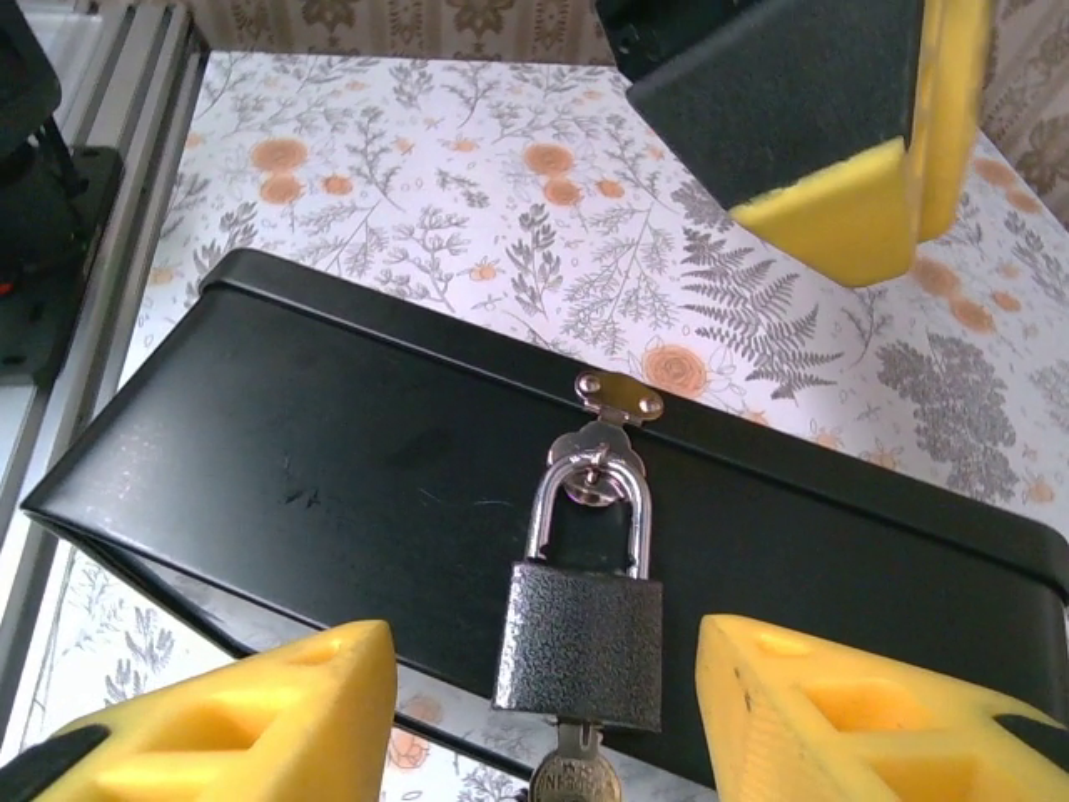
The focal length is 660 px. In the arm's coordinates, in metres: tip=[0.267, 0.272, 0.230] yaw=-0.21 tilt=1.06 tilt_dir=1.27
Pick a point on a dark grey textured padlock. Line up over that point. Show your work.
Dark grey textured padlock: pixel (580, 644)
Where the gripper would land: (526, 686)
Offset right in the picture ≈ 0.010 m
Offset up in the picture ≈ 0.007 m
Picture right, in the arm's axes = (cos(yaw), sin(yaw)) = (cos(-0.21), sin(-0.21)) = (0.978, -0.208)
Picture up, in the arm's axes = (-sin(yaw), cos(yaw)) = (0.208, 0.978)
Move = offset right * picture right + offset up * picture up = 0.010 * (0.978, -0.208) + 0.007 * (0.208, 0.978) = (0.011, 0.005) m
Target = tip + move = (0.267, 0.272) + (0.011, 0.005) = (0.278, 0.277) m
Distance to move = sqrt(0.011^2 + 0.005^2) = 0.012 m
Lined up to begin with (within 0.02 m)? 0.012 < 0.02, so yes
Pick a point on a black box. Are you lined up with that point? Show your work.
Black box: pixel (318, 450)
Where the gripper would land: (526, 686)
Offset right in the picture ≈ -0.047 m
Offset up in the picture ≈ 0.053 m
Picture right, in the arm's axes = (cos(yaw), sin(yaw)) = (cos(-0.21), sin(-0.21)) = (0.978, -0.208)
Picture up, in the arm's axes = (-sin(yaw), cos(yaw)) = (0.208, 0.978)
Move = offset right * picture right + offset up * picture up = -0.047 * (0.978, -0.208) + 0.053 * (0.208, 0.978) = (-0.035, 0.062) m
Target = tip + move = (0.267, 0.272) + (-0.035, 0.062) = (0.232, 0.334) m
Distance to move = sqrt((-0.035)^2 + 0.062^2) = 0.071 m
Lined up (within 0.02 m)? 0.071 >= 0.02, so no
